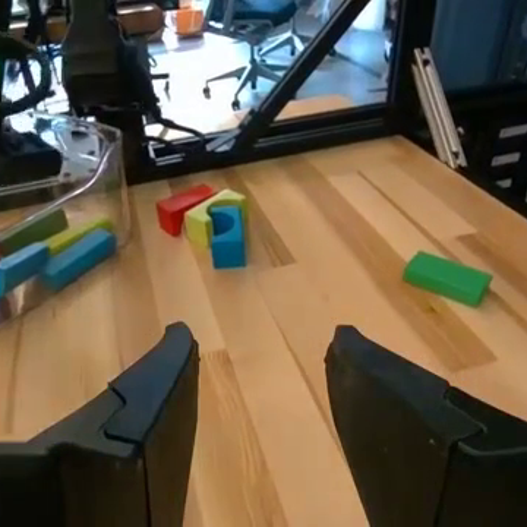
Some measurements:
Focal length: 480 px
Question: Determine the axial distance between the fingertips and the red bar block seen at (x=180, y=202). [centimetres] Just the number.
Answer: 37.7

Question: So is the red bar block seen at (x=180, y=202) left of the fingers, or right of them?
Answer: left

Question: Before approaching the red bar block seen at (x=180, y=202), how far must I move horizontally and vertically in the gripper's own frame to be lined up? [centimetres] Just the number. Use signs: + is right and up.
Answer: (-4.8, -4.6)

